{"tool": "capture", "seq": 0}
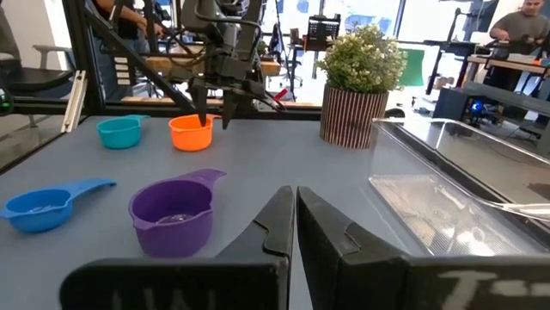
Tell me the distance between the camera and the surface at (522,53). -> 260.1 cm
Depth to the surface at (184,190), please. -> 31.8 cm
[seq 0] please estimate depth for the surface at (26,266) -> 25.8 cm
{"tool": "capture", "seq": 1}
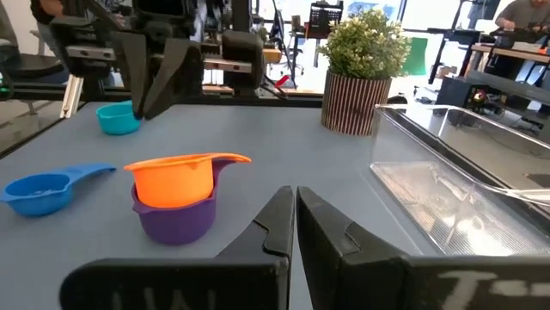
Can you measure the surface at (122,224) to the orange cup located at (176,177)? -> 9.3 cm
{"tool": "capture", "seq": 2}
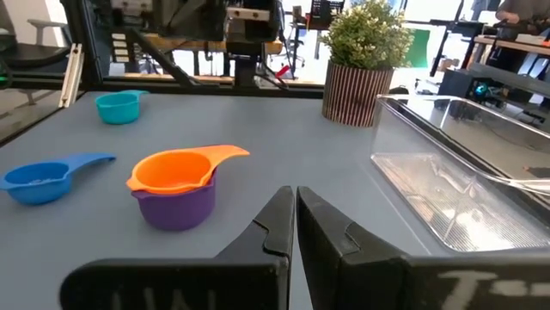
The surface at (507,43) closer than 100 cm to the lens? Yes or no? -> No
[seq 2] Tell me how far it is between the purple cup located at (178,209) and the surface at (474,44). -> 384.9 cm
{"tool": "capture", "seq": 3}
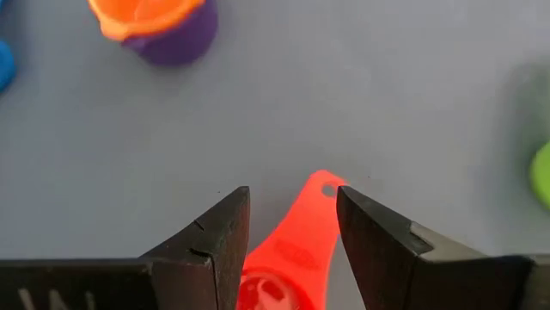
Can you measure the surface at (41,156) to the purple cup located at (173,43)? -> 12.7 cm
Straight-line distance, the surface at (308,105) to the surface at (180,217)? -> 12.0 cm
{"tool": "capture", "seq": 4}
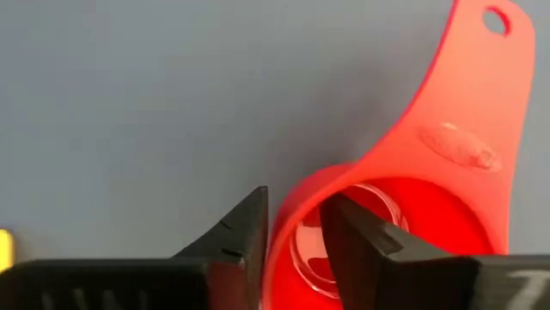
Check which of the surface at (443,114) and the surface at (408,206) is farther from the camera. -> The surface at (408,206)
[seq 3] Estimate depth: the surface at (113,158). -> 20.3 cm
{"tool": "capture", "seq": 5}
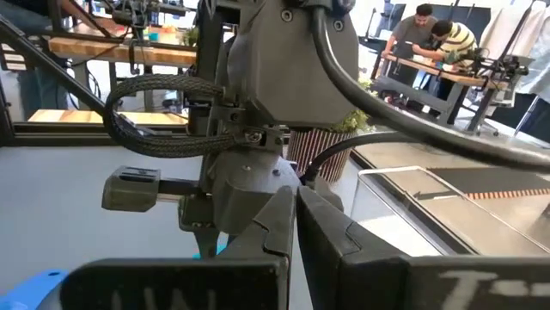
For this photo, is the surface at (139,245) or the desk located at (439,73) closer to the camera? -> The surface at (139,245)
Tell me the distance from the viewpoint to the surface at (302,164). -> 56.1 cm
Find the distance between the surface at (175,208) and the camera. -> 43.2 cm
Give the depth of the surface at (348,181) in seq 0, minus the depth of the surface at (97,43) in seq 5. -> -87.0 cm
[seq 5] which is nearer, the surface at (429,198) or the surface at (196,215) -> The surface at (196,215)
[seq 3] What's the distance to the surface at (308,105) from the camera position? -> 20.6 cm
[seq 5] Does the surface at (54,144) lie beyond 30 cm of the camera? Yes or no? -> Yes
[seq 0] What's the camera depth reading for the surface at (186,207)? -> 32.7 cm
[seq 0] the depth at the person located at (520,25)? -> 255.2 cm
